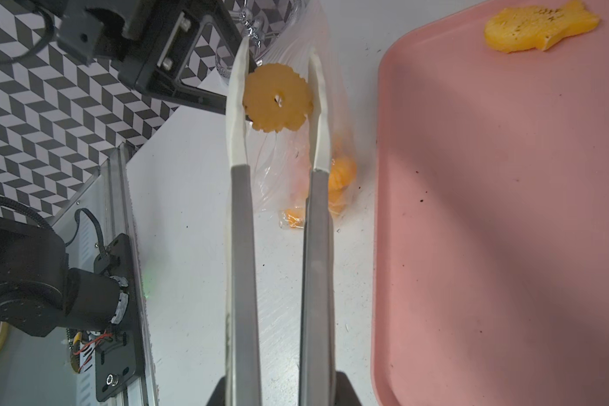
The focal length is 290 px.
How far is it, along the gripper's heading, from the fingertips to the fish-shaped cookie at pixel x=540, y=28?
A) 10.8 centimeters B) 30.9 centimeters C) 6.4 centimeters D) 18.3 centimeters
D
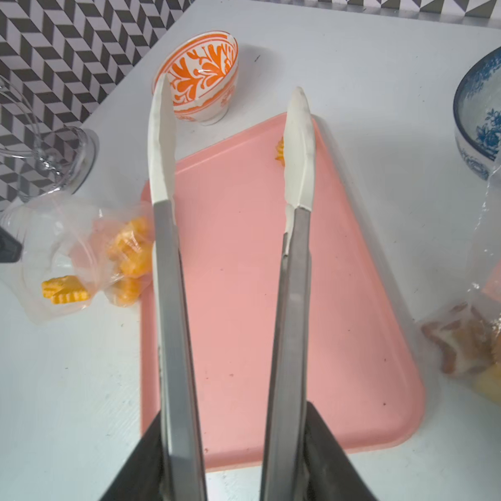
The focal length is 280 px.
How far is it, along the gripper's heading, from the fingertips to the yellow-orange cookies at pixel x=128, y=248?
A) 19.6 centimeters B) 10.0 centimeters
A
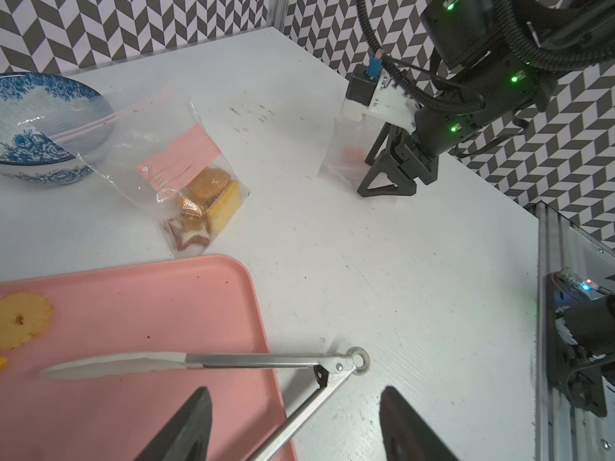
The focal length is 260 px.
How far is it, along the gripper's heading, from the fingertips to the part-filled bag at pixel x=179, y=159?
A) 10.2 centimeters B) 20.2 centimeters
B
